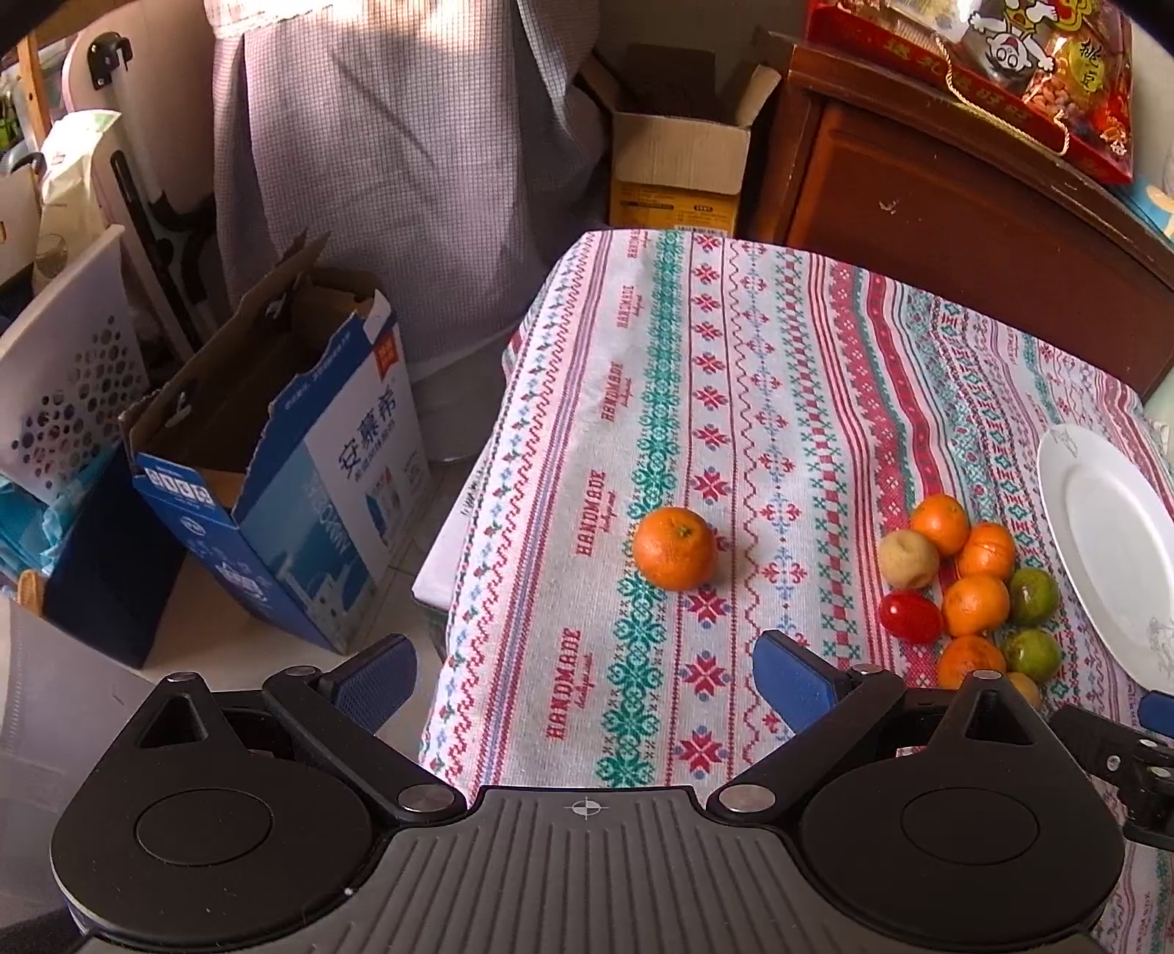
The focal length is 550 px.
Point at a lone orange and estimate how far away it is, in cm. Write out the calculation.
Location: (673, 547)
Endpoints: (674, 505), (674, 591)
Size in the image = 591 - 505 = 86 px
Real size ~ 3.1 cm
Depth = focal length * real size / size in the image = 550 * 3.1 / 86 = 19.8 cm
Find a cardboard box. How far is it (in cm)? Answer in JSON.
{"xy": [676, 169], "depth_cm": 43.0}
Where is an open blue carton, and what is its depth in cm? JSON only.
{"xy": [294, 470], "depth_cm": 35.2}
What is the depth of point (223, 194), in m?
0.356
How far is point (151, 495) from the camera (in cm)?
32.0
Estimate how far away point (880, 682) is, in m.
0.087
